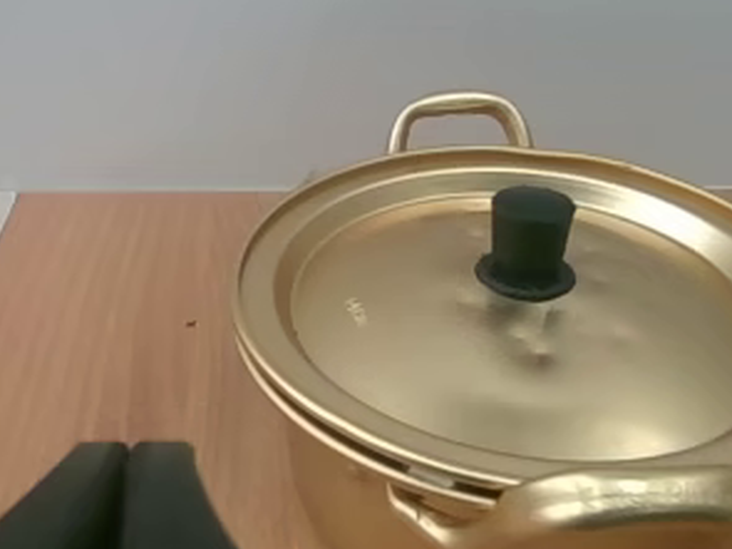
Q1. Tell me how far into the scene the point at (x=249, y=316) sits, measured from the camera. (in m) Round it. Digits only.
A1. 0.27

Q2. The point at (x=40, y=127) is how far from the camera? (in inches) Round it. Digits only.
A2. 18

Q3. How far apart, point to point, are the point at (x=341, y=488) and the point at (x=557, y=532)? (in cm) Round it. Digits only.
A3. 6

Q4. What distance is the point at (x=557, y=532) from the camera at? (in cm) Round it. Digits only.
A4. 21

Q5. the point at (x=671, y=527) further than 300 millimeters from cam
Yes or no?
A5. No

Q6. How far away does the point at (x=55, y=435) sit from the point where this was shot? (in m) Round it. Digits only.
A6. 0.33

